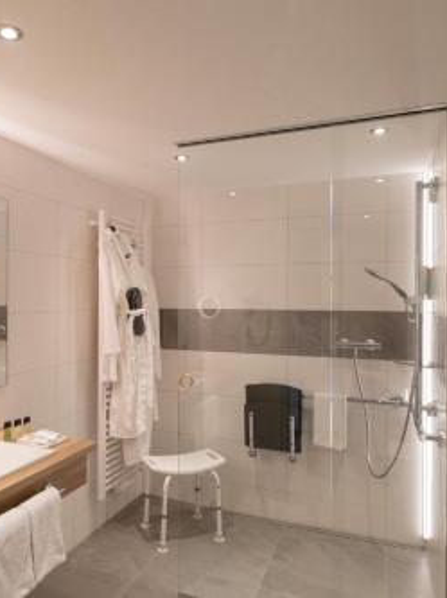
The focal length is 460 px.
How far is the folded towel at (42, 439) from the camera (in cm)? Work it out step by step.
Opposite edges: (17, 440), (67, 437)
True size ≈ 23.6 cm
Size in the image = sqrt((67 - 17)^2 + (440 - 437)^2) = 50 px
Distance = focal length * true size / size in the image = 460 * 23.6 / 50 = 217.1 cm
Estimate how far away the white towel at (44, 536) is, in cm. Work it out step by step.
Opposite edges: (53, 486), (35, 587)
True size ≈ 39.2 cm
Size in the image = sqrt((53 - 35)^2 + (587 - 486)^2) = 103 px
Distance = focal length * true size / size in the image = 460 * 39.2 / 103 = 175.1 cm
